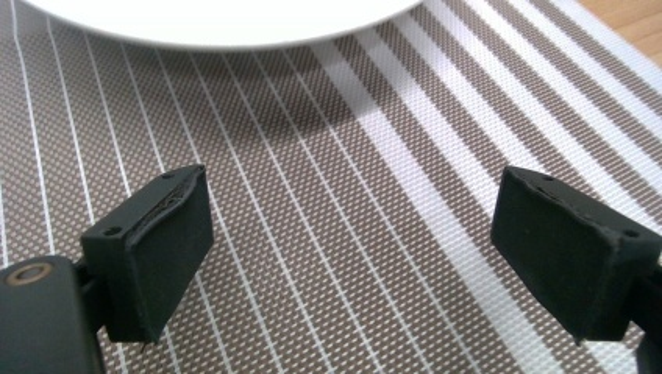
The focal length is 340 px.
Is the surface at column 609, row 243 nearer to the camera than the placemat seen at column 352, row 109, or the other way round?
surface at column 609, row 243
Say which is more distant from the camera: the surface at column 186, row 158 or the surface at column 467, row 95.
surface at column 467, row 95
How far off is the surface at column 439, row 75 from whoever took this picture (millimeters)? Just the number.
152
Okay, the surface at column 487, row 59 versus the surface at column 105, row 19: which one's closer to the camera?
surface at column 105, row 19
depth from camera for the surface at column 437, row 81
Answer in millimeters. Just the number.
150
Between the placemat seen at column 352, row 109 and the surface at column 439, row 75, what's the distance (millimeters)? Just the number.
46
